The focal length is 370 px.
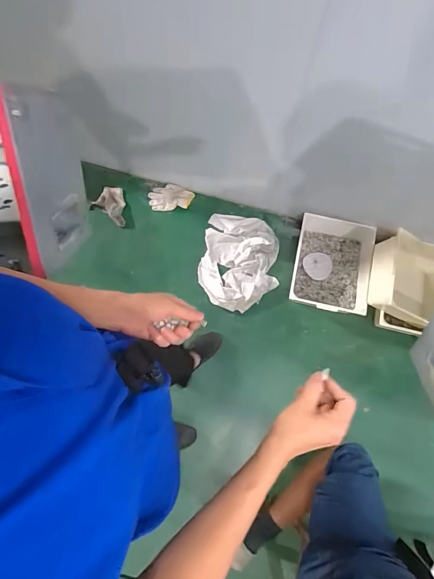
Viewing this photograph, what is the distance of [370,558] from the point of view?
77.7cm

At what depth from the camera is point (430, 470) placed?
1274mm

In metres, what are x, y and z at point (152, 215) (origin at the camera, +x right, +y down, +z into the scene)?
(-0.273, -0.311, 1.547)

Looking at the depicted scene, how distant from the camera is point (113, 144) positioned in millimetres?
1410

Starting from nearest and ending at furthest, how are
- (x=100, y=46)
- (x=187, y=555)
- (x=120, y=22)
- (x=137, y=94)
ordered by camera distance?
(x=187, y=555) → (x=120, y=22) → (x=100, y=46) → (x=137, y=94)

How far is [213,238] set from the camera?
4.935 ft

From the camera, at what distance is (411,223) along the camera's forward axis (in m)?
1.320

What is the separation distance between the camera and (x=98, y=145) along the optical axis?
4.718ft

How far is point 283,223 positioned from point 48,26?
102.3cm

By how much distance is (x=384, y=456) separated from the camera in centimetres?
130.5

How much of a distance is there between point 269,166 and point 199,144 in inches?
10.05

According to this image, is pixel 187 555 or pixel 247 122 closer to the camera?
pixel 187 555

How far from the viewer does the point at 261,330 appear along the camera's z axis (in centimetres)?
143.5

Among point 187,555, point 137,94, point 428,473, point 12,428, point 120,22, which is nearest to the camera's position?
point 12,428

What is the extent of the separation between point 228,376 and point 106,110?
104.9 centimetres

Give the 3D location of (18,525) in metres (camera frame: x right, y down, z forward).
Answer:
(-0.106, 0.126, 0.197)

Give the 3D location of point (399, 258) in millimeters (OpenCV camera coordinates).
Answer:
(660, -114, 1332)

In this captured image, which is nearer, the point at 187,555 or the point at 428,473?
the point at 187,555

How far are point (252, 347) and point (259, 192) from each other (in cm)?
60.7

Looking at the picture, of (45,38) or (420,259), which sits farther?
(420,259)

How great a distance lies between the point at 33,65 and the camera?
114.5 centimetres

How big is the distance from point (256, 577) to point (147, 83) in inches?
62.28

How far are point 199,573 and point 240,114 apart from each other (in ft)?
3.504
